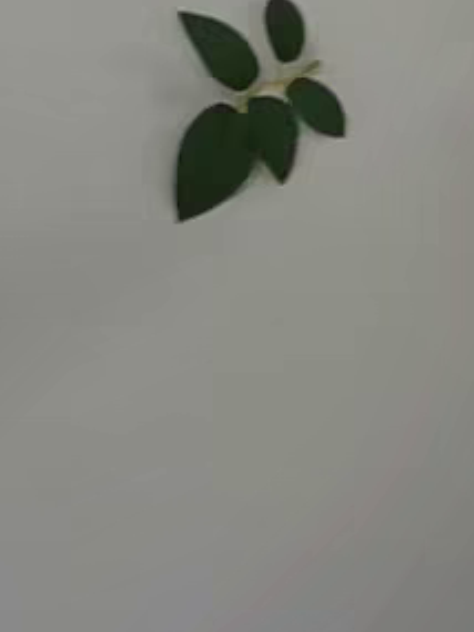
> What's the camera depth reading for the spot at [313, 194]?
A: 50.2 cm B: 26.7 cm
A
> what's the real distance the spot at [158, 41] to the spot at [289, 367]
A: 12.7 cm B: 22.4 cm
B
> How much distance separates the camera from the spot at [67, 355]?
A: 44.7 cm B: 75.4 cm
A
